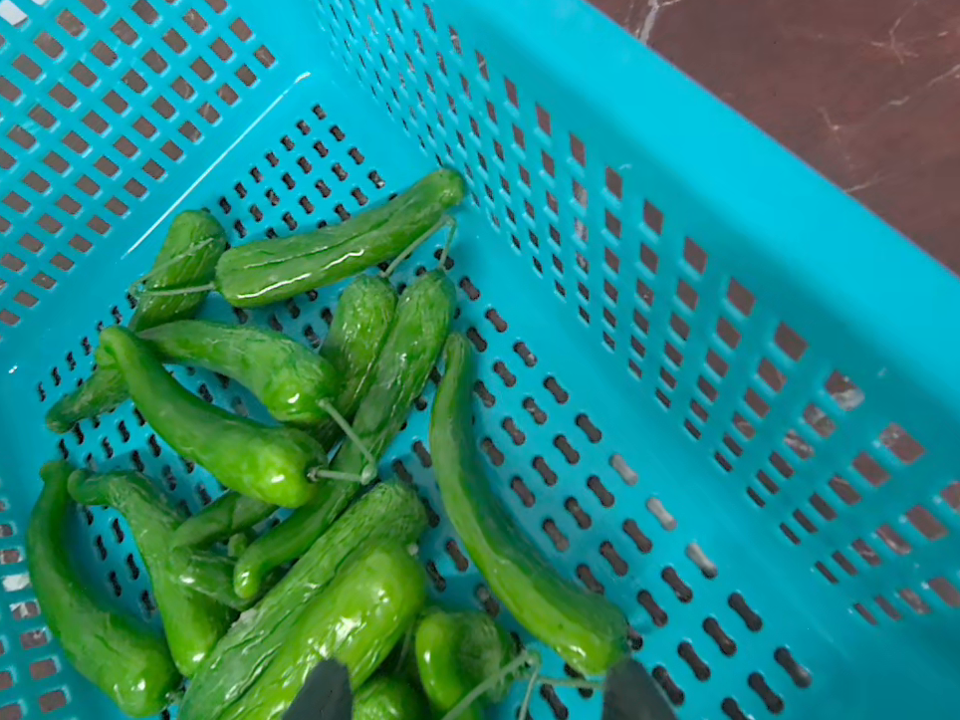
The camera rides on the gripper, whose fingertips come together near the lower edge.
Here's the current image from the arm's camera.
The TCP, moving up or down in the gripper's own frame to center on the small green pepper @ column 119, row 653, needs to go 9.9cm down.
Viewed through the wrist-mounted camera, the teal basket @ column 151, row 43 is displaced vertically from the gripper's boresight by 5.8cm up.
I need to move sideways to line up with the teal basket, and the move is 12.8cm left.
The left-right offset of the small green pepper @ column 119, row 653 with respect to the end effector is 11.3cm left.
